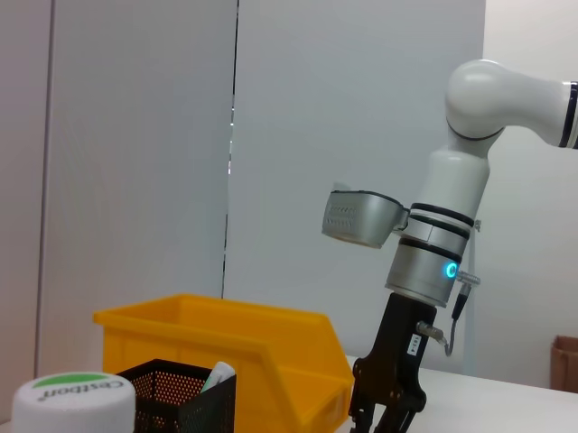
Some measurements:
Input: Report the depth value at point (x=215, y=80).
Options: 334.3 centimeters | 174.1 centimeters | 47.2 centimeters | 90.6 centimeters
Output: 90.6 centimeters
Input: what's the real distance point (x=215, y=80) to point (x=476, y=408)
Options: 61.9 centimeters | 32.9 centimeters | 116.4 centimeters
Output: 61.9 centimeters
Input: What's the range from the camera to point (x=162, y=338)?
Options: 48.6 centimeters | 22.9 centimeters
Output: 48.6 centimeters
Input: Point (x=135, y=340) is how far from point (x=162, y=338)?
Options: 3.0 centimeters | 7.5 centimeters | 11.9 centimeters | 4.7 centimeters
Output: 3.0 centimeters
